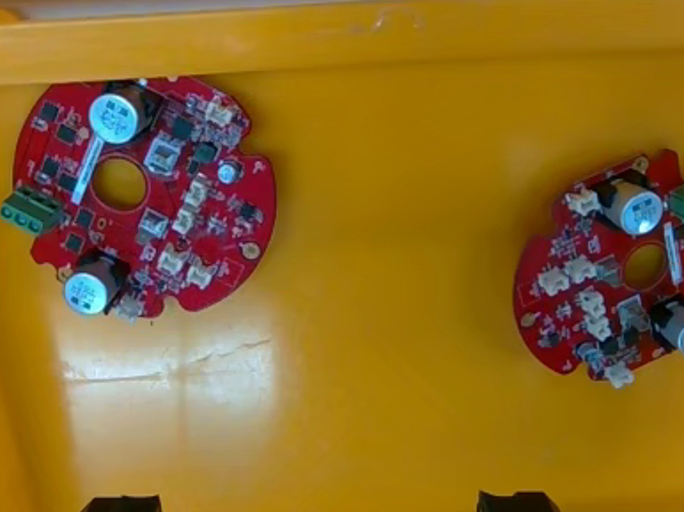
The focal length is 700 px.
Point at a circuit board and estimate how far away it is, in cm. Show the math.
Location: (582, 263)
Edges: (541, 362), (668, 208)
Size in pixels = √((668 − 541)² + (362 − 208)²) = 200 px
Real size ≈ 7.5 cm
Depth = focal length × real size / size in pixels = 700 × 7.5 / 200 = 26.2 cm
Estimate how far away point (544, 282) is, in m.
0.252
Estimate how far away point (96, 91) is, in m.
0.227
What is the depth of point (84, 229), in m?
0.244
